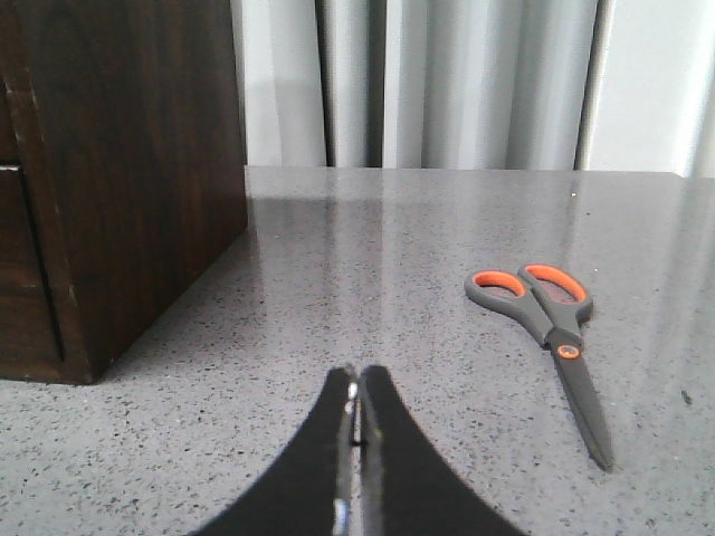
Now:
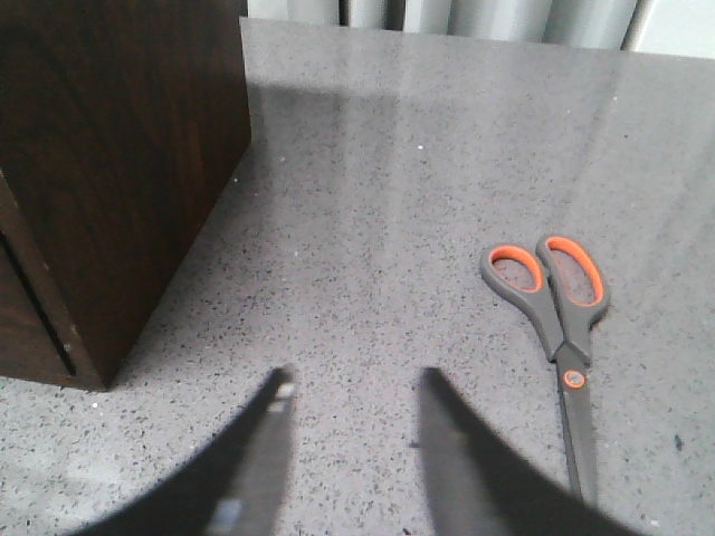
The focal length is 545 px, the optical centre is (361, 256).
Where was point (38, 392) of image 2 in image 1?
[22, 388]
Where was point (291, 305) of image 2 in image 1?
[283, 322]
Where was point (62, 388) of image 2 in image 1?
[47, 384]
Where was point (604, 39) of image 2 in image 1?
[556, 165]
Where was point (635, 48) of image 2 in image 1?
[585, 168]
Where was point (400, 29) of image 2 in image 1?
[379, 167]
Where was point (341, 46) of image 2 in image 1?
[328, 176]
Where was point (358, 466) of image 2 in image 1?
hidden
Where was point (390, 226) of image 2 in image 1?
[378, 271]
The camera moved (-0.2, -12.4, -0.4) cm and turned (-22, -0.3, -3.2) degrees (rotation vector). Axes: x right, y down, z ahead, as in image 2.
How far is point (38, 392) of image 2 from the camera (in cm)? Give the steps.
In image 1: (22, 388)
Lens distortion: small
Without the rotation = (22, 388) rotated by (22, 0.3, 3.2) degrees = (29, 157)
Parallax in y = 157 − 392 = -235 px
Pixels from centre = 157 − 256 = -99 px
Depth = (focal length × move down − pixels from centre × move ahead) ÷ parallax = (545 × (-12.4) − (-99) × (-0.4)) ÷ (-235) = (-6758 − 39.6) ÷ (-235) = -6797.6 ÷ (-235) = 28.9 cm
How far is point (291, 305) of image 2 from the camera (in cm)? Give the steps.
In image 1: (283, 322)
Lens distortion: small
Without the rotation = (283, 322) rotated by (22, 0.3, 3.2) degrees = (286, 105)
Parallax in y = 105 − 305 = -200 px
Pixels from centre = 105 − 256 = -151 px
Depth = (focal length × move down − pixels from centre × move ahead) ÷ parallax = (545 × (-12.4) − (-151) × (-0.4)) ÷ (-200) = (-6758 − 60.4) ÷ (-200) = -6818.4 ÷ (-200) = 34.1 cm
